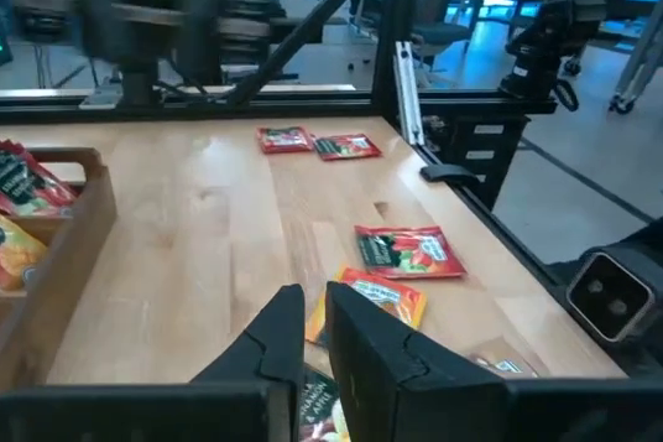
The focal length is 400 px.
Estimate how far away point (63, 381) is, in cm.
22.4
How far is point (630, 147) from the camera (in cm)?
257.9
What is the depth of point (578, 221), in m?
1.853
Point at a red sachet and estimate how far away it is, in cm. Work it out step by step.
Location: (402, 251)
Edges: (361, 252), (452, 252)
Size in the image = 452 − 361 = 91 px
Actual size ≈ 7.2 cm
Distance from the camera = focal length × actual size / size in the image = 400 × 7.2 / 91 = 31.6 cm
